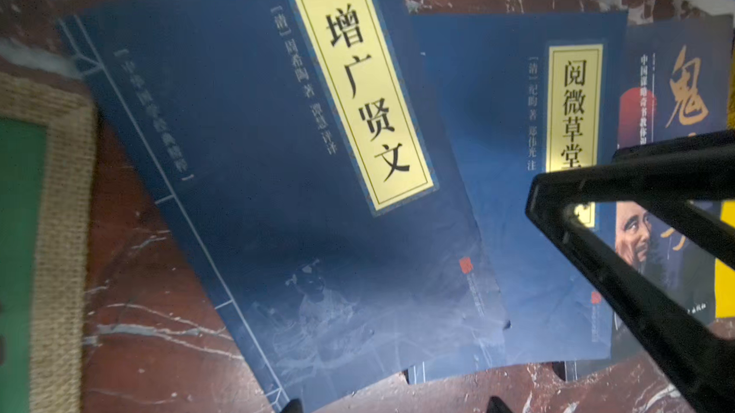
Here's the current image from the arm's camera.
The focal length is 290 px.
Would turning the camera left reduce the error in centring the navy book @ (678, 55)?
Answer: No
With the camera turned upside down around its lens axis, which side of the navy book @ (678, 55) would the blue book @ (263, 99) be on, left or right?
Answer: Right
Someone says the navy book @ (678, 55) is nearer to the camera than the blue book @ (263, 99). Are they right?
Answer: No
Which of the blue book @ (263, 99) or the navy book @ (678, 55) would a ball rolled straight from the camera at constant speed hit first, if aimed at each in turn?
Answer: The blue book
